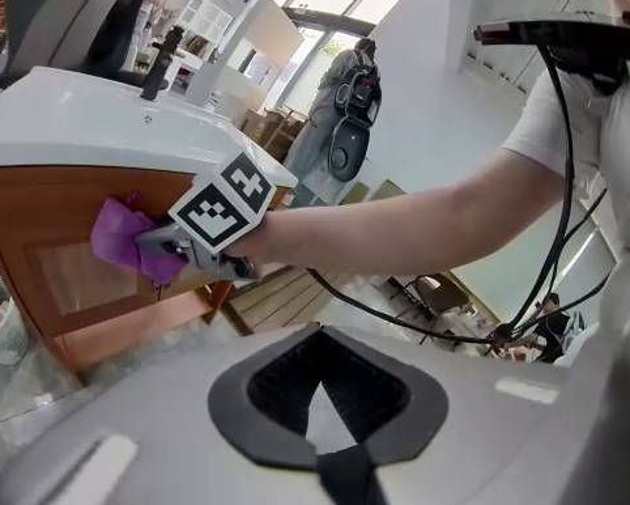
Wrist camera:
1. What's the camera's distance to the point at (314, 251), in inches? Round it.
9 inches
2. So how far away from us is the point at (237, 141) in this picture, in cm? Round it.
52 centimeters
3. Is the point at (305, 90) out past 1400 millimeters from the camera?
yes
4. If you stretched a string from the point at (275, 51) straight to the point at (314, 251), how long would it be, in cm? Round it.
386 centimeters
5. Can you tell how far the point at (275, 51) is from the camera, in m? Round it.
2.23 meters
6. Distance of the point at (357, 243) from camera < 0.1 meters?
no
